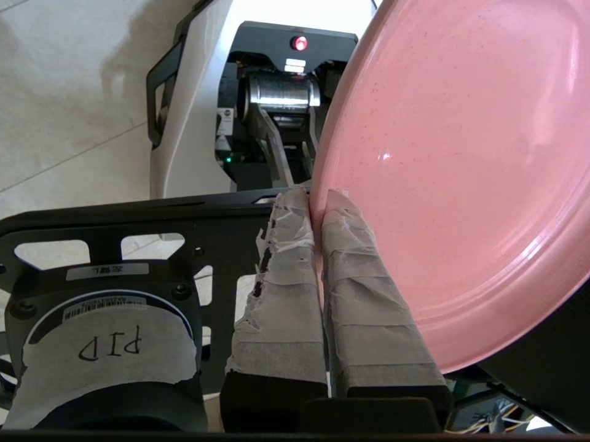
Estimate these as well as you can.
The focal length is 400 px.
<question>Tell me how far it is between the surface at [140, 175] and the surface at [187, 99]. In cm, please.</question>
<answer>37.5 centimeters</answer>
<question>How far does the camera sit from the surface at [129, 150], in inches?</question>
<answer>39.8 inches</answer>
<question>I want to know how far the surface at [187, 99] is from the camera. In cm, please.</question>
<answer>76.2 centimeters</answer>
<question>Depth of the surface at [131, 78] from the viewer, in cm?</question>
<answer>92.9 centimeters</answer>
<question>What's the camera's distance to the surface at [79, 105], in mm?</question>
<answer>916 millimeters</answer>
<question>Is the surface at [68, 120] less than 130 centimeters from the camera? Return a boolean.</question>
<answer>true</answer>
